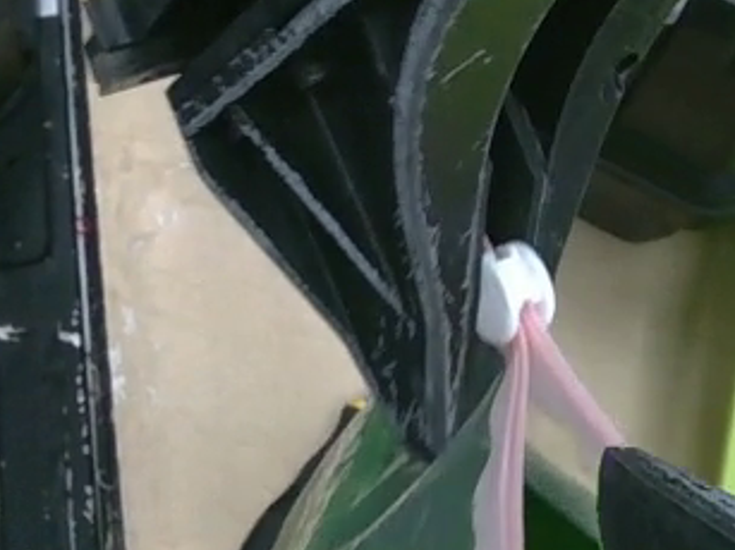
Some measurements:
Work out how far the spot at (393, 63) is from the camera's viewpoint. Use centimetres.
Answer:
14.6 centimetres.
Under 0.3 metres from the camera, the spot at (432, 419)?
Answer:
Yes.
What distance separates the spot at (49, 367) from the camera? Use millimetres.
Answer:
479 millimetres.
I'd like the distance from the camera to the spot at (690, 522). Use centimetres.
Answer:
11.1 centimetres.
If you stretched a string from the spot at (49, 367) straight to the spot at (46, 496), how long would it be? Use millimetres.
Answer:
58 millimetres.
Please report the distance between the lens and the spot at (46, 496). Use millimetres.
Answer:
465 millimetres.
